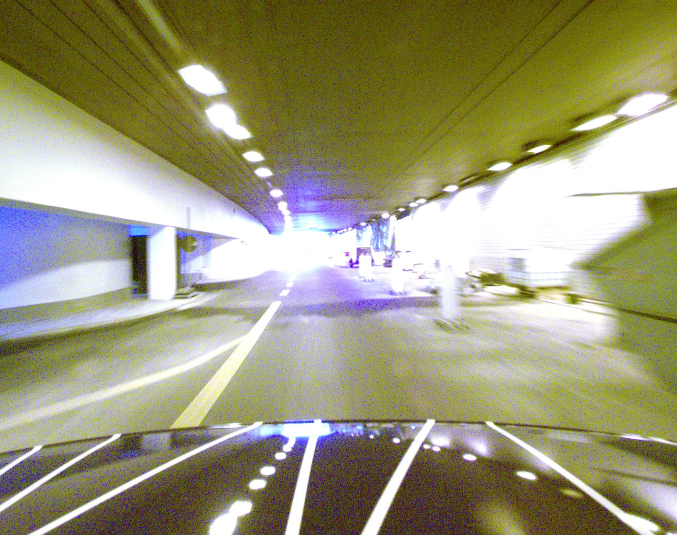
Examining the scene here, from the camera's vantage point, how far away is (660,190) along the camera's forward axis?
7.30m

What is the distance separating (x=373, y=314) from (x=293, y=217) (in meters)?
20.8

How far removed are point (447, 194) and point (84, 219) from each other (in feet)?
53.2

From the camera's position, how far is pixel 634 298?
387cm

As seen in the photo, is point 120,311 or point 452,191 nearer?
point 120,311

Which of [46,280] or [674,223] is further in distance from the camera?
[46,280]

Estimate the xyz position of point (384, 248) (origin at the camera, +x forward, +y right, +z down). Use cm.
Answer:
(3150, 410, -183)

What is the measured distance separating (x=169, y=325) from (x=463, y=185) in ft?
44.7

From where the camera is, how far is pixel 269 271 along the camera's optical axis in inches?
1011

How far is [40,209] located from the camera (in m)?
5.26

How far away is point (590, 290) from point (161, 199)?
400 inches

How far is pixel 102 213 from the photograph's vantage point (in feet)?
22.4

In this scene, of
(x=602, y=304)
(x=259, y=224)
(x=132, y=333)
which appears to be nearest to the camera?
(x=602, y=304)

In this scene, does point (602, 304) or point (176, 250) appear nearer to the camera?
point (602, 304)

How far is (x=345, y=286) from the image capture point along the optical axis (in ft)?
48.3

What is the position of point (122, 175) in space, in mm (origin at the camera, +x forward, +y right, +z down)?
(7529, -5158, -2179)

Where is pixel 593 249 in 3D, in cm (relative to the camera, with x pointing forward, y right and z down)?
(904, 651, -49)

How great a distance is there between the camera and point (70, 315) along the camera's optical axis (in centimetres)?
808

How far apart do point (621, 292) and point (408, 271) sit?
17878 mm

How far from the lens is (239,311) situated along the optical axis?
938 cm

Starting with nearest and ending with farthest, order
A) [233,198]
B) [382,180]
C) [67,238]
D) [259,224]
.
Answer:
1. [67,238]
2. [382,180]
3. [233,198]
4. [259,224]

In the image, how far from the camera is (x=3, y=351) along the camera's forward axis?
5.99m

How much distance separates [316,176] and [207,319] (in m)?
6.58
